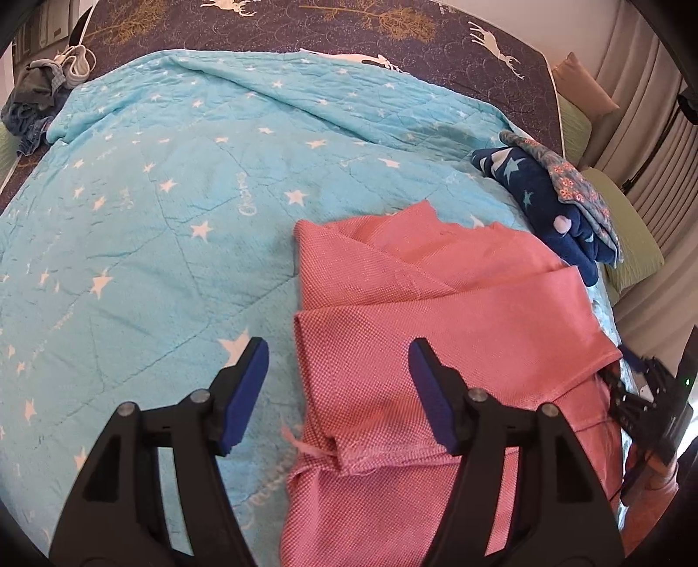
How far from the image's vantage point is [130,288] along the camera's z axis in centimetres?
15.7

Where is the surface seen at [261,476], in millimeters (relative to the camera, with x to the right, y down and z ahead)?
(-41, 107, 109)

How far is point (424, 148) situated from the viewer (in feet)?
1.732

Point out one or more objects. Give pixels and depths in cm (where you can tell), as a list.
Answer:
- dark deer-print bedspread (349, 39)
- turquoise star-print quilt (174, 209): 20.6 cm
- pink woven garment (436, 314): 17.2 cm

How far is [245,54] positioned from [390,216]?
2.138 ft

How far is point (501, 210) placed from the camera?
307 millimetres

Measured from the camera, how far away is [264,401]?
0.446 ft

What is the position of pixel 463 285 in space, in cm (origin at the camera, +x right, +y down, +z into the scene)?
(10.4, 0.8, 20.4)

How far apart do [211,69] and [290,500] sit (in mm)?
769

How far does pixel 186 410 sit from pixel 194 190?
219 mm

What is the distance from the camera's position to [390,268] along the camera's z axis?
0.621 ft

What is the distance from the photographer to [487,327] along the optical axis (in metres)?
0.180

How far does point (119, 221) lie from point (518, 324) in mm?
386

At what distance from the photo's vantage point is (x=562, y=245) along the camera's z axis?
282 millimetres

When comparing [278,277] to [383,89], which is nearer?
[278,277]

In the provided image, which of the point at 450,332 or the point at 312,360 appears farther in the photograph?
the point at 450,332

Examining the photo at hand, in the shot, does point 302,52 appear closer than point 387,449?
No

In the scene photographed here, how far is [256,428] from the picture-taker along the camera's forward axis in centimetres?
12.6
